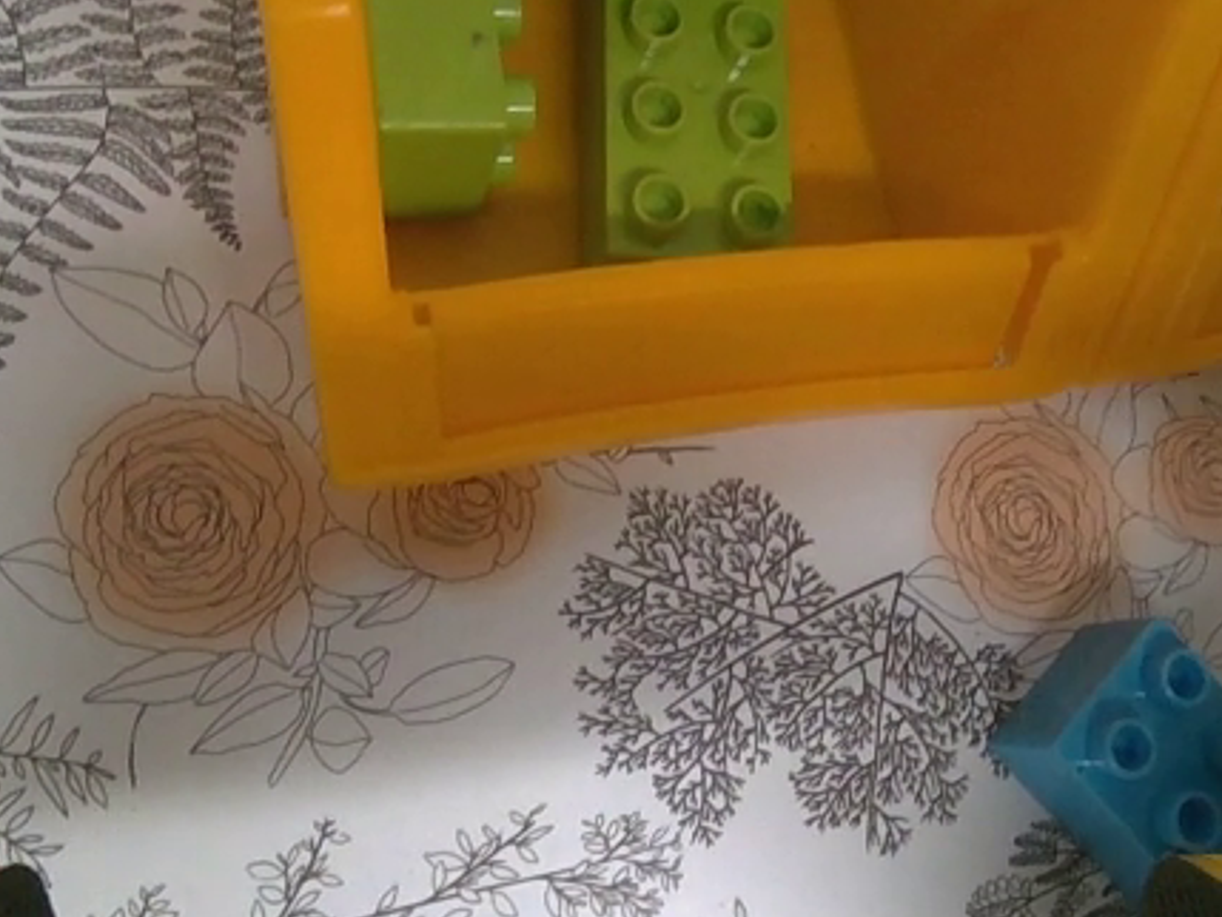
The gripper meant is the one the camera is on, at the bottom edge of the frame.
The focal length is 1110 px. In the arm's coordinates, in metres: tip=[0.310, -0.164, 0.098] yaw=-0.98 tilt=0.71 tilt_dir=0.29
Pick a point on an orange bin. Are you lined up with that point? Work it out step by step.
Orange bin: at (1046, 15)
Spot straight below the gripper: (461, 845)
Offset right in the picture: about 0.077 m
Offset up in the picture: about 0.116 m
Picture right, in the arm's axes = (cos(yaw), sin(yaw)) = (cos(-0.98), sin(-0.98)) = (0.557, -0.830)
Picture up, in the arm's axes = (-sin(yaw), cos(yaw)) = (0.830, 0.557)
Move = offset right * picture right + offset up * picture up = 0.077 * (0.557, -0.830) + 0.116 * (0.830, 0.557) = (0.139, 0.001) m
Target = tip + move = (0.310, -0.164) + (0.139, 0.001) = (0.449, -0.163) m
Length of the move = sqrt(0.139^2 + 0.001^2) = 0.139 m
Lined up (within 0.02 m)? 0.139 >= 0.02, so no
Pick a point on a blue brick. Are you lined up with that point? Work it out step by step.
Blue brick: at (1126, 741)
Spot straight below the gripper: (461, 845)
Offset right in the picture: about 0.105 m
Offset up in the picture: about 0.014 m
Picture right, in the arm's axes = (cos(yaw), sin(yaw)) = (cos(-0.98), sin(-0.98)) = (0.557, -0.830)
Picture up, in the arm's axes = (-sin(yaw), cos(yaw)) = (0.830, 0.557)
Move = offset right * picture right + offset up * picture up = 0.105 * (0.557, -0.830) + 0.014 * (0.830, 0.557) = (0.070, -0.079) m
Target = tip + move = (0.310, -0.164) + (0.070, -0.079) = (0.380, -0.243) m
Length of the move = sqrt(0.070^2 + (-0.079)^2) = 0.106 m
Lined up (within 0.02 m)? 0.106 >= 0.02, so no
